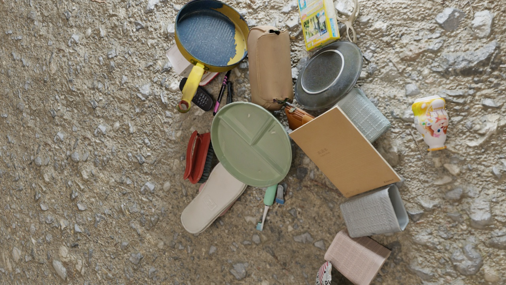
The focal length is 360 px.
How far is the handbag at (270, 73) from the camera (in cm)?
86.6
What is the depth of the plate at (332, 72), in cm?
81.2
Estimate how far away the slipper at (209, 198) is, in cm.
101.6
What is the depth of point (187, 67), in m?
0.92
